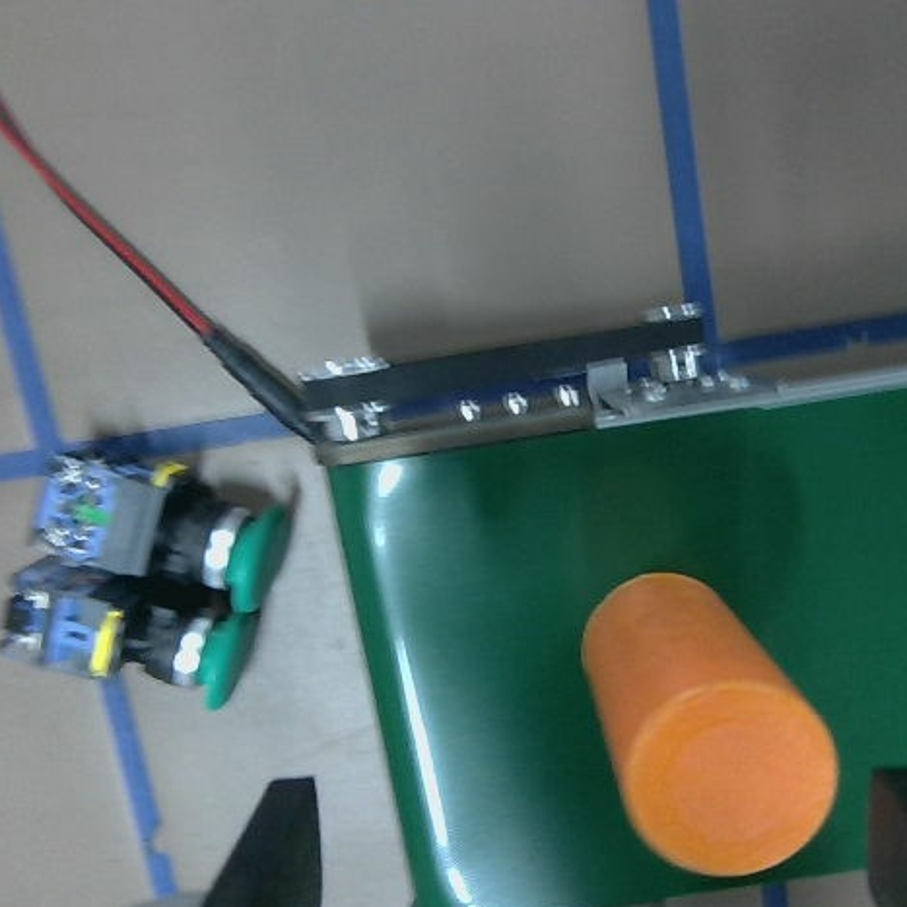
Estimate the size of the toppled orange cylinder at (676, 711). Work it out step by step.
Physical size ≈ 8.3 cm
Edge pixels: (594, 612), (793, 853)
Apparent size = √((793 − 594)² + (853 − 612)²) = 313 px
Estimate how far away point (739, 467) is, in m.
0.259
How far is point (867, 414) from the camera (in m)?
0.257
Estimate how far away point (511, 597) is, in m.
0.265
